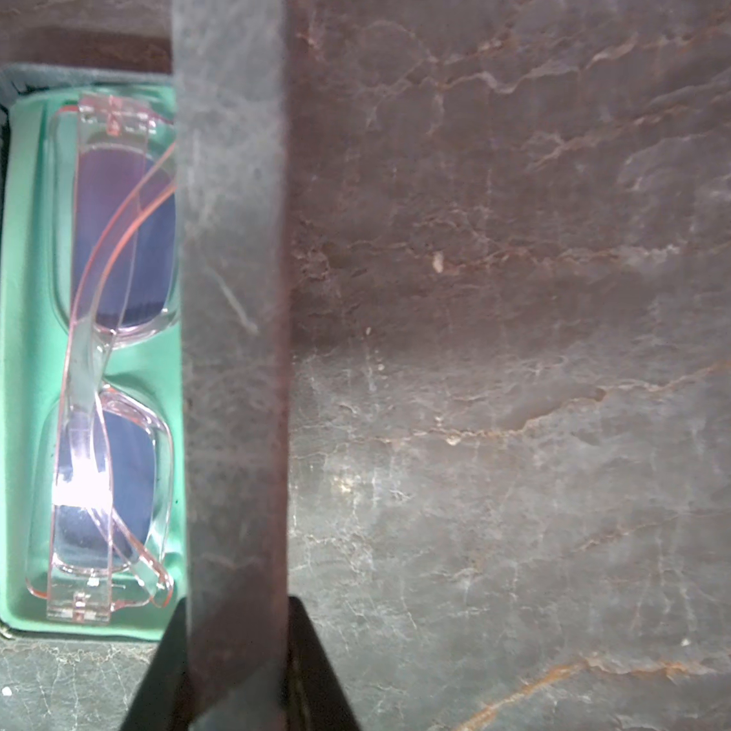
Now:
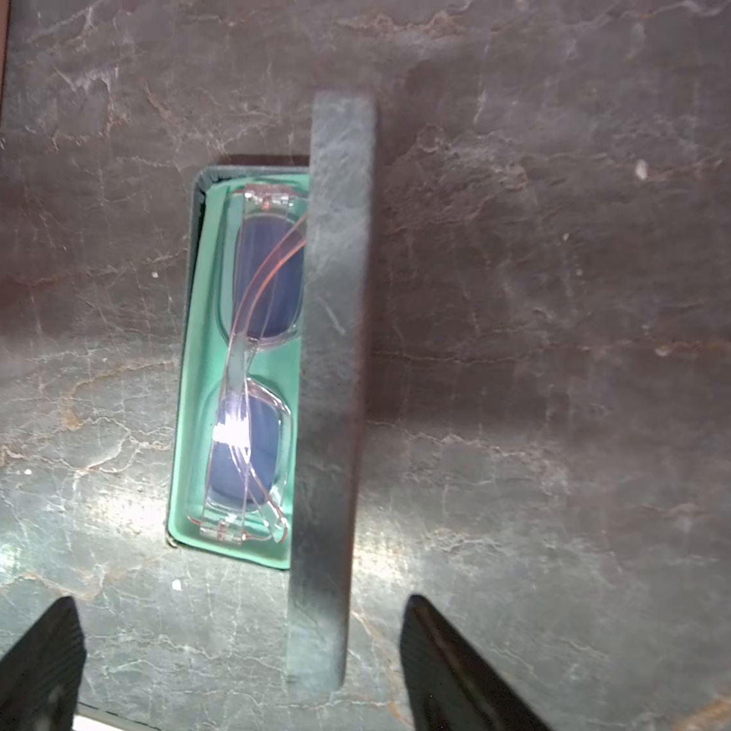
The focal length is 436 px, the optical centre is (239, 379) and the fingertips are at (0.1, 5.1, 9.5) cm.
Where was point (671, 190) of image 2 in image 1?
[464, 285]
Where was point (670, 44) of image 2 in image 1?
[467, 122]
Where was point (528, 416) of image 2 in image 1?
[337, 506]
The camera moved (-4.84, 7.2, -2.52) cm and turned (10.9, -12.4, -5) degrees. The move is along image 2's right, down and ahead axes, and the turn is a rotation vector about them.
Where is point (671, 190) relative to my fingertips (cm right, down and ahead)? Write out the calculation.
Same point in image 1: (464, 285)
Lens distortion: small
With the camera's turn undone = (464, 285) rotated by (-10.9, 12.4, 5) degrees = (599, 389)
Disparity in y = 389 - 190 = 199 px
Pixels from centre = 389 - 379 = 10 px
Depth = (focal length · move down - pixels from centre · move ahead) / disparity = (436 · 7.2 - 10 · (-2.52)) / 199 = (3139.2 - (-25.2)) / 199 = 3164.4 / 199 = 15.9 cm
Right of the camera ≈ 15.9 cm
Down from the camera ≈ -6.4 cm
Offset = (right, down, depth) - fingertips = (15.9, -6.4, 15.9) - (0.1, 5.1, 9.5) = (15.8, -11.5, 6.4) cm
Would the fingertips close on that exact spot? no
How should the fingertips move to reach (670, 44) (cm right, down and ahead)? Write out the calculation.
Same point in image 1: (467, 122)
Lens distortion: small
With the camera's turn undone = (467, 122) rotated by (-10.9, 12.4, 5) degrees = (596, 220)
Disparity in y = 220 - 44 = 176 px
Pixels from centre = 220 - 379 = -159 px
Depth = (focal length · move down - pixels from centre · move ahead) / disparity = (436 · 7.2 - (-159) · (-2.52)) / 176 = (3139.2 - 400.68) / 176 = 2738.52 / 176 = 15.6 cm
Right of the camera ≈ 15.5 cm
Down from the camera ≈ -11.2 cm
Offset = (right, down, depth) - fingertips = (15.5, -11.2, 15.6) - (0.1, 5.1, 9.5) = (15.4, -16.3, 6.1) cm
Would the fingertips close on that exact spot? no
